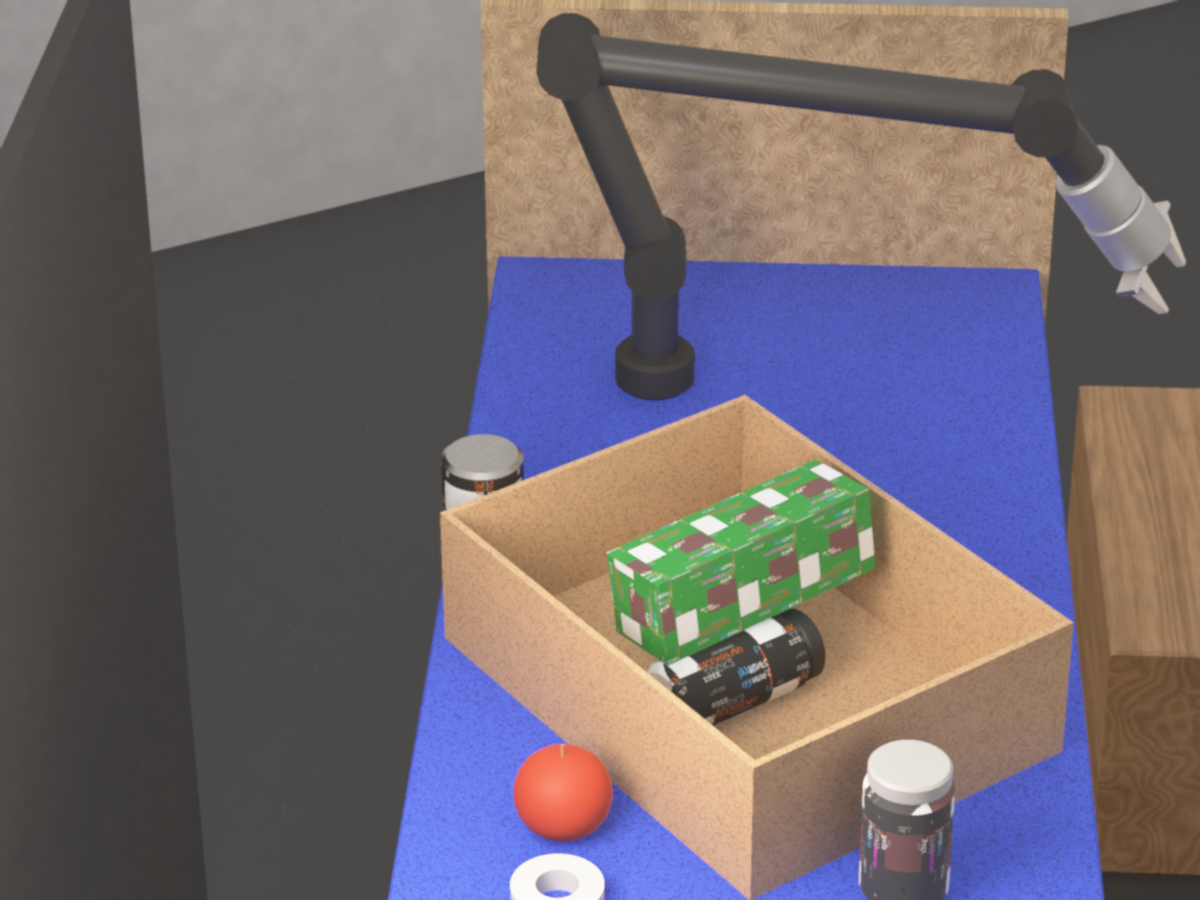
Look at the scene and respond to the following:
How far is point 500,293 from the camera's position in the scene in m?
3.19

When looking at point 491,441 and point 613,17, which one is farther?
point 613,17

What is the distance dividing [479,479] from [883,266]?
0.67 metres

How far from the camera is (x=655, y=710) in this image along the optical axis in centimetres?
246.8

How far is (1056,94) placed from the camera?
2.84m

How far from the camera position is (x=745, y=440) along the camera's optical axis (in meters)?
2.81

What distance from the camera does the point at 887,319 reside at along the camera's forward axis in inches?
123.68

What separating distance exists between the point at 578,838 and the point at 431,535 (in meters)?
2.07

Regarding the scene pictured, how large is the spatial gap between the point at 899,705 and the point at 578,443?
23.60 inches

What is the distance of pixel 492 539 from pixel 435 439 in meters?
2.06

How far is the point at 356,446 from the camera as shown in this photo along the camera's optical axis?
4725 mm

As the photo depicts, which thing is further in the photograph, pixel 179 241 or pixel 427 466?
pixel 179 241

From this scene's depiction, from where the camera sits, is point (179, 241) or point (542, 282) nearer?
point (542, 282)

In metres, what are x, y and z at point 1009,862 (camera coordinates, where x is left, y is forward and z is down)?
(-0.298, 2.477, 0.301)

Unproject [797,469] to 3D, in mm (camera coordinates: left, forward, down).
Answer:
(-155, 2672, 15)

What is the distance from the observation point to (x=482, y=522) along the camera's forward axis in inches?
105.39

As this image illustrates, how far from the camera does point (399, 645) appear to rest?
14.189 feet
